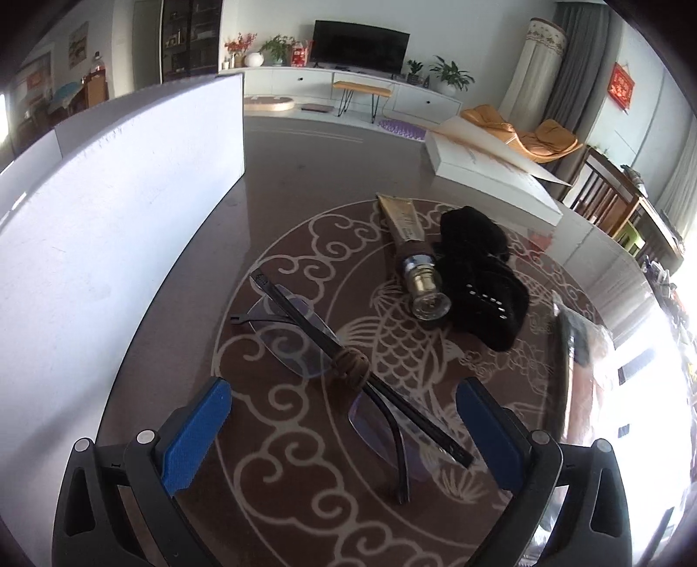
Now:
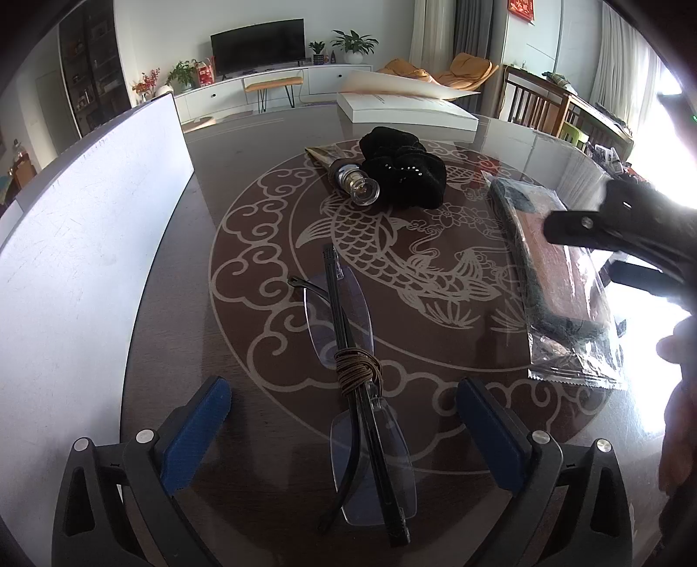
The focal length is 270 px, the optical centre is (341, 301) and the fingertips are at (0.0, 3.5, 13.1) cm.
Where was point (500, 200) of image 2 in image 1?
[561, 343]
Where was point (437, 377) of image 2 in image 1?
[418, 546]
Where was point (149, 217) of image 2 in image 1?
[166, 235]
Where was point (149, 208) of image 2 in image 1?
[169, 224]
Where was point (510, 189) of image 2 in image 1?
[575, 332]
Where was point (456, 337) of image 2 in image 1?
[456, 512]
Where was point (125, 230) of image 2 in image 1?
[127, 255]
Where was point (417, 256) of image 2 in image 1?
[456, 405]
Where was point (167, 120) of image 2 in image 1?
[228, 106]
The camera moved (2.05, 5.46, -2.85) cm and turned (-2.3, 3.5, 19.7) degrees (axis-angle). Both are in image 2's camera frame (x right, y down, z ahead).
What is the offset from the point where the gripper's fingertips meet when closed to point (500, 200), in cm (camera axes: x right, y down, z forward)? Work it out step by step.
In image 1: (561, 343)
Lens distortion: too large to triangulate
Estimated depth ≈ 18.5 cm
Right of the camera ≈ 13.3 cm
Down from the camera ≈ -8.4 cm
From the fingertips = (right, down, depth) - fingertips = (13.3, -8.4, 18.5) - (0.0, 3.5, 13.1) = (13.3, -11.9, 5.4) cm
Between the fingers? no
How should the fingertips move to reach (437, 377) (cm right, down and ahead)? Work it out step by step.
In image 1: (418, 546)
Lens distortion: too large to triangulate
Estimated depth ≈ 11.6 cm
Right of the camera ≈ 4.4 cm
Down from the camera ≈ 3.5 cm
From the fingertips = (right, down, depth) - fingertips = (4.4, 3.5, 11.6) - (0.0, 3.5, 13.1) = (4.4, 0.0, -1.5) cm
Between the fingers? maybe
